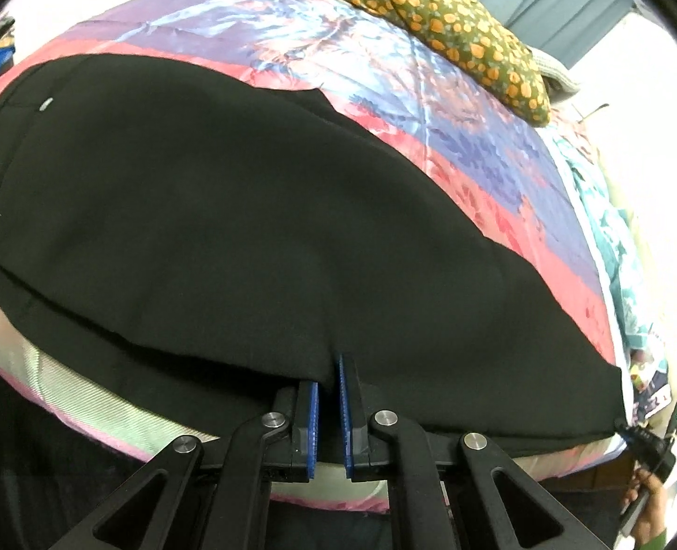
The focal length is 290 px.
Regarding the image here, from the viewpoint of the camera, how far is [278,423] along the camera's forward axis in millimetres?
71

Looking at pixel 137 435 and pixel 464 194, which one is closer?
pixel 137 435

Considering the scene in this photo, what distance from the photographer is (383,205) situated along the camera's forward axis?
0.175m

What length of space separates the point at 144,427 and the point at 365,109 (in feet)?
1.136

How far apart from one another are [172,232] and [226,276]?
0.119 ft

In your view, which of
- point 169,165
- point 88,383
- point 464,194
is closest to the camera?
point 88,383

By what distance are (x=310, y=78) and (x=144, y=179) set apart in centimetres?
24.5

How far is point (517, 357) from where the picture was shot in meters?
0.200

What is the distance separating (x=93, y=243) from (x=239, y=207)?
80 mm

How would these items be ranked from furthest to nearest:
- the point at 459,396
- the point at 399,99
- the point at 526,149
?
the point at 526,149 → the point at 399,99 → the point at 459,396

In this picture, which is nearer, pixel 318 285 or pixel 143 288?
pixel 143 288

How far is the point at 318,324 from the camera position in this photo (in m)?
0.131

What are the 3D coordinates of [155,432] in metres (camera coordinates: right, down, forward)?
(-0.083, 0.071, 0.097)

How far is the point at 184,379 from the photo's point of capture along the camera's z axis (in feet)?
0.364

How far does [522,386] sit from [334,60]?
1.466ft

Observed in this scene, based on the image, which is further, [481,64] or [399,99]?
[481,64]

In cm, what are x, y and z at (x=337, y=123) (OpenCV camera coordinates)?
(0.0, -11.6, 19.9)

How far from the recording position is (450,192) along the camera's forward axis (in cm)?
28.8

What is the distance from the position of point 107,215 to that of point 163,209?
3.2cm

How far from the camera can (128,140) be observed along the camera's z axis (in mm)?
122

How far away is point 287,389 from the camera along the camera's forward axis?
95 millimetres

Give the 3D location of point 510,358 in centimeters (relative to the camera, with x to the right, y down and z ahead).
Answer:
(14.0, 6.6, 19.6)

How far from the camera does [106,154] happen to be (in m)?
0.113
